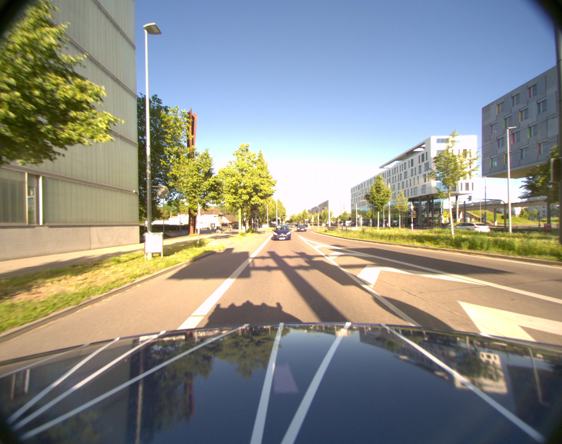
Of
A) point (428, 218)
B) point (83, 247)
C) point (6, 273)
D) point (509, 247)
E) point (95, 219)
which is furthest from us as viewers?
point (428, 218)

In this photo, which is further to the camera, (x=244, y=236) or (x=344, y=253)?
(x=244, y=236)

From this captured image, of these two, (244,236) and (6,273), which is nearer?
(6,273)

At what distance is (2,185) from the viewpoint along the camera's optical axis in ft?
25.0

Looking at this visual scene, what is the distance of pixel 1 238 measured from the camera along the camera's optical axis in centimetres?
754

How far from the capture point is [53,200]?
9365mm

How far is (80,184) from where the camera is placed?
10562mm

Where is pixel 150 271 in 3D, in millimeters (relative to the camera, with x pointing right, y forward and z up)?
(-4777, 7174, -1703)

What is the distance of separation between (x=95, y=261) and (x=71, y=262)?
789mm

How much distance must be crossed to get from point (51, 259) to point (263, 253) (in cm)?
953

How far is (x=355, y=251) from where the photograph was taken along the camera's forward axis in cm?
1089

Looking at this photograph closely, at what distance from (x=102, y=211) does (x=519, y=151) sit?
6520 centimetres

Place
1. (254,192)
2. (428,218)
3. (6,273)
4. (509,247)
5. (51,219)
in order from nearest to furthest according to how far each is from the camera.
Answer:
(6,273)
(509,247)
(51,219)
(254,192)
(428,218)

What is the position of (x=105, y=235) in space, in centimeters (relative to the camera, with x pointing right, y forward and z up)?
(-1072, 1195, -69)

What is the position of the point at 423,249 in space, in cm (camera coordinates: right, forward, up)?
(726, 1009, -128)

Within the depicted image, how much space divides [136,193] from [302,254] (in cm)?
1304

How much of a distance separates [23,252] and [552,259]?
19.7m

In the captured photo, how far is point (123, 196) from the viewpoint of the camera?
44.2ft

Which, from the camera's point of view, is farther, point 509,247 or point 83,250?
point 83,250

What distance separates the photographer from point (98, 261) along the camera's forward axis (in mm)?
8587

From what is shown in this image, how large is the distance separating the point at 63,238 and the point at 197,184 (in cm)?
697

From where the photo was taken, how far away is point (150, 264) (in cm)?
822

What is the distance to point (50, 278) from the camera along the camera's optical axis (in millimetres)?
5972
